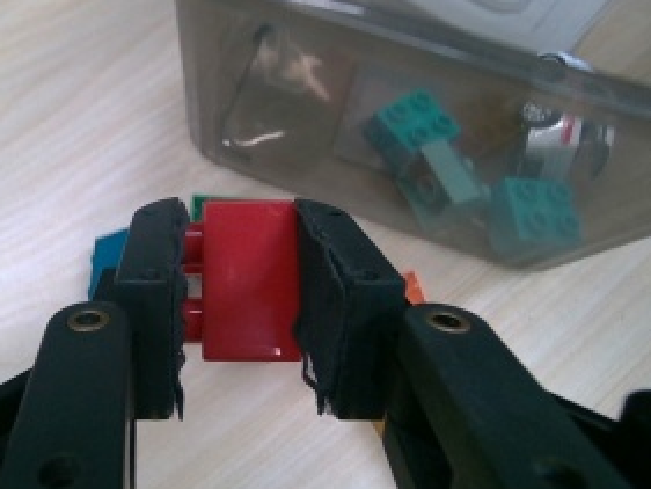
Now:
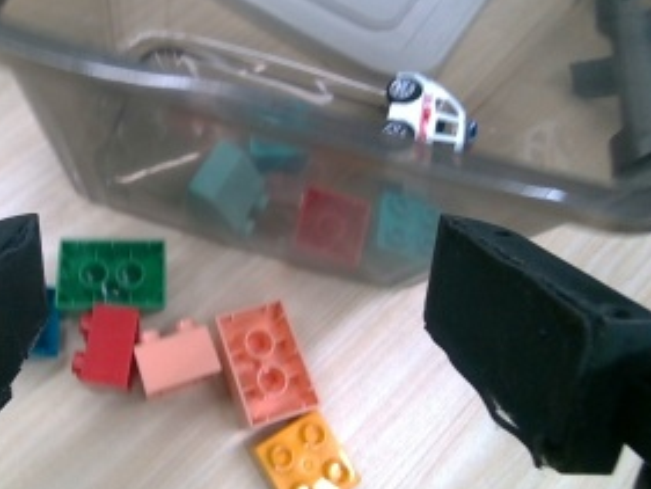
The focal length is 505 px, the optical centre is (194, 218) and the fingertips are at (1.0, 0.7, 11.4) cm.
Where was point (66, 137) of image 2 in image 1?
[198, 93]
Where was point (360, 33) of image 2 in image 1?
[484, 15]
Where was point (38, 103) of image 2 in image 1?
[186, 45]
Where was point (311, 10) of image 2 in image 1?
out of view
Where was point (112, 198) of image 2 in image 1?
[234, 162]
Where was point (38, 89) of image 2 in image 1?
[193, 26]
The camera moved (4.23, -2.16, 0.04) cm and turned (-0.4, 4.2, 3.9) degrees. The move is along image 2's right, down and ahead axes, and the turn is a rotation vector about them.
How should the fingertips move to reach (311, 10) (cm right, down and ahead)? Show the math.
Same point in image 1: out of view, so can't triangulate
Depth ~ 32.7 cm
Right of the camera = (x - centre x) * depth / focal length = (311 - 194) * 32.7 / 505 = 7.6 cm
Down from the camera = (y - centre y) * depth / focal length = (10 - 218) * 32.7 / 505 = -13.5 cm
Offset = (right, down, depth) - fingertips = (7.6, -13.5, 32.7) - (1.0, 0.7, 11.4) = (6.6, -14.2, 21.3) cm
Would closing now pinch that exact spot? no
